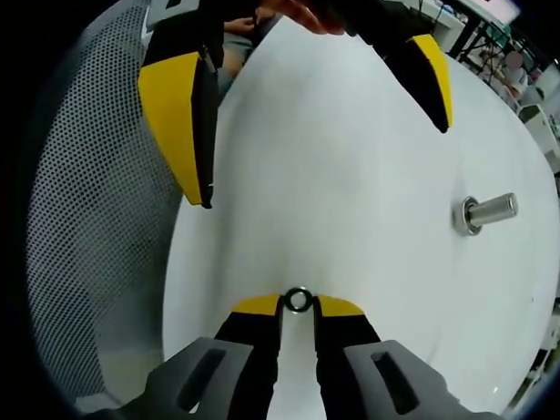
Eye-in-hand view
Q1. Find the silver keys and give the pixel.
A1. Not found.

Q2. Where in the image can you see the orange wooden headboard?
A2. No orange wooden headboard visible.

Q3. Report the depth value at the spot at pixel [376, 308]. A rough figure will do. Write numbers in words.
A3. One hundred thirteen millimetres.

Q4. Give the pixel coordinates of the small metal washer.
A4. [298, 300]

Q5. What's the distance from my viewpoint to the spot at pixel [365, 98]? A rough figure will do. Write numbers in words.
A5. One hundred fifty millimetres.

